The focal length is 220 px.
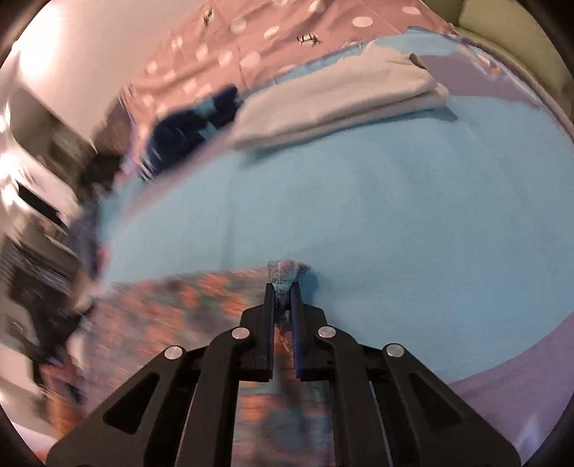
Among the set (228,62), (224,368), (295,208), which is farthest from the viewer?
(228,62)

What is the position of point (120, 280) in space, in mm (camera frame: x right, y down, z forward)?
(-288, 80, 304)

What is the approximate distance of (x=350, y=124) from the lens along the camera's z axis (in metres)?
0.203

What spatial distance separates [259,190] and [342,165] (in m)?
0.086

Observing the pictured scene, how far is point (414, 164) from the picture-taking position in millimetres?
158

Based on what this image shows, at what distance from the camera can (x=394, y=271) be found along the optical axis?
0.416 feet

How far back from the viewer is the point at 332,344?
74 millimetres

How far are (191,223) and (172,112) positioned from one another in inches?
9.44

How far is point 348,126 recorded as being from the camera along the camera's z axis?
0.206 metres

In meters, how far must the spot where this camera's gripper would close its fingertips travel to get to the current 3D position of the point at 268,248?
0.061

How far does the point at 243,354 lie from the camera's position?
74 mm

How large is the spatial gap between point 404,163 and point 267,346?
0.174 meters

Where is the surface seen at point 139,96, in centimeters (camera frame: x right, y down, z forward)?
(-77.2, -74.0, 81.8)

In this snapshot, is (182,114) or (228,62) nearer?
(182,114)

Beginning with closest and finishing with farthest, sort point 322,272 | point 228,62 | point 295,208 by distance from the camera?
point 322,272, point 295,208, point 228,62

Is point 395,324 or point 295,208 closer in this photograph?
point 395,324

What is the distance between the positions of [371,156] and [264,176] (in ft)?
0.365

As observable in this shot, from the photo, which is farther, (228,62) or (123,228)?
(228,62)

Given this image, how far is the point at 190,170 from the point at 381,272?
318 mm

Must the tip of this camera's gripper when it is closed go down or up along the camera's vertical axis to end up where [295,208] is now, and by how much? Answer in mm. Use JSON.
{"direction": "up", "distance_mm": 59}

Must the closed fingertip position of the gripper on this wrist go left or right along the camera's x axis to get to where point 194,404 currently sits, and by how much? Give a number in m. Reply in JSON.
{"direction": "left", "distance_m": 0.026}

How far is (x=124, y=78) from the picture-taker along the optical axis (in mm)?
782

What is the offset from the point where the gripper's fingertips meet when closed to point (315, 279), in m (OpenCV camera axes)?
(0.020, -0.006, 0.018)

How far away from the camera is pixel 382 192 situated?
0.159 metres

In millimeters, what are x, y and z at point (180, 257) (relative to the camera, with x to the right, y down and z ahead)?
(-119, 26, 236)

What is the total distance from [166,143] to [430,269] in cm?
41.5

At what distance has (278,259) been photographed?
6.78 inches
